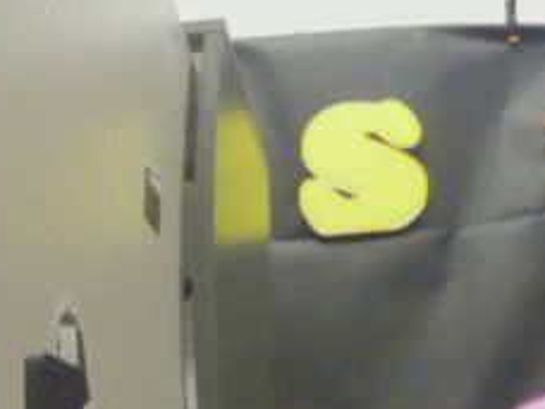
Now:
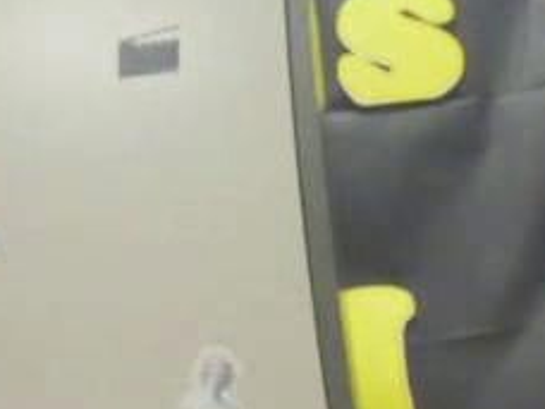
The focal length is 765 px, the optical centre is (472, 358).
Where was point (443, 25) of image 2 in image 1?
[409, 148]
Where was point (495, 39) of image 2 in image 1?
[463, 165]
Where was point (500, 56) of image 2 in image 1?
[467, 183]
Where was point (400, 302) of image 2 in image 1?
out of view
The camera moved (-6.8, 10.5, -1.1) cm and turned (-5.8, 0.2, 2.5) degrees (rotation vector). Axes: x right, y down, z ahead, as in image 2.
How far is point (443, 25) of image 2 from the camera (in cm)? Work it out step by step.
In image 1: (409, 148)
Lens distortion: too large to triangulate
Estimated depth ≈ 103.9 cm
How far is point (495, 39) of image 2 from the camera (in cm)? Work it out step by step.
In image 1: (463, 165)
Lens distortion: too large to triangulate
Estimated depth ≈ 105.0 cm
